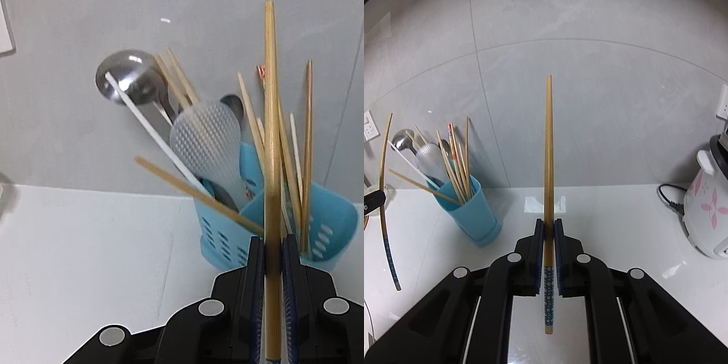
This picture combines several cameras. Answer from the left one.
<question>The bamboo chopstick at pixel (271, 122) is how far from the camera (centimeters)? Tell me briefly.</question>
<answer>The bamboo chopstick at pixel (271, 122) sits about 13.5 cm away.</answer>
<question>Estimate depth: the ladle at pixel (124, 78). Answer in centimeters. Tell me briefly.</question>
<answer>25.2 cm.</answer>
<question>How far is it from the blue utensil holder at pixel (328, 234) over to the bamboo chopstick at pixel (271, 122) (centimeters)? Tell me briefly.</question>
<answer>~20.9 cm</answer>
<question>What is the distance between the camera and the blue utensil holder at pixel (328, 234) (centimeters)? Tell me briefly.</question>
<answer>I'd say 29.4 cm.</answer>
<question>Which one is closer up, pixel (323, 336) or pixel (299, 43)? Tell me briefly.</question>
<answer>Pixel (323, 336) is closer.</answer>
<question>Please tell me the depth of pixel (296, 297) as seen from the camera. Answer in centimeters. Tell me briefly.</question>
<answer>Maybe 7.9 cm.</answer>
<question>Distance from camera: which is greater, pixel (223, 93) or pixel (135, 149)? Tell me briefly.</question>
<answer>Pixel (135, 149) sits farther back.</answer>
